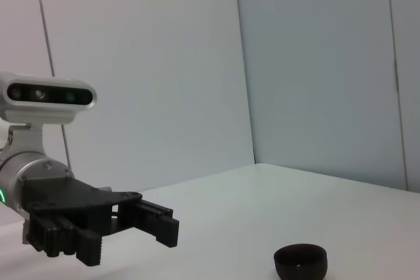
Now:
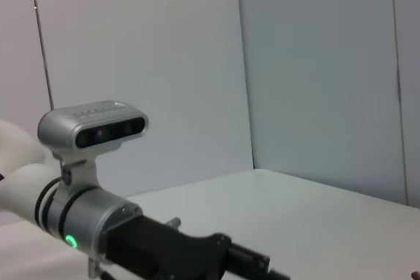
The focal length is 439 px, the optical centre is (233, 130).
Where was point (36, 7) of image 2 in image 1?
[41, 12]
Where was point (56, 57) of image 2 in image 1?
[62, 59]
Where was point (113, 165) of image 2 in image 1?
[120, 164]
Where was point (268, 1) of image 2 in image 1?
[266, 0]
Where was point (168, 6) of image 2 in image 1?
[169, 7]
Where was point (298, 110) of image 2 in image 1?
[298, 105]
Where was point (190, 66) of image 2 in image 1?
[191, 65]
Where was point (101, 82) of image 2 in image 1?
[106, 82]
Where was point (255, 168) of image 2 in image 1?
[256, 162]
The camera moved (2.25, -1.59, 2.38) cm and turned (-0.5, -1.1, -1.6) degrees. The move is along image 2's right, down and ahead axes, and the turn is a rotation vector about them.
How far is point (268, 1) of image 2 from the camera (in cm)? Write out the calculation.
Match in image 1: (266, 0)
Lens distortion: small
Corrected for the turn = (266, 0) rotated by (0.5, 1.1, 1.6) degrees = (278, -3)
Disparity in x = 278 - 268 = 10 px
Pixels from centre = 278 - 233 = 45 px
Depth = (focal length * move right - pixels from centre * move ahead) / disparity = (439 * 2.25 - 45 * 2.38) / 10 = (987.75 - 107.1) / 10 = 880.65 / 10 = 88.1 cm
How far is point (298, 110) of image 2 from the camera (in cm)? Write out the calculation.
Match in image 1: (298, 105)
Lens distortion: small
Corrected for the turn = (298, 105) rotated by (0.5, 1.1, 1.6) degrees = (307, 103)
Disparity in x = 307 - 298 = 9 px, too small to triangulate
Depth: about 86.2 cm
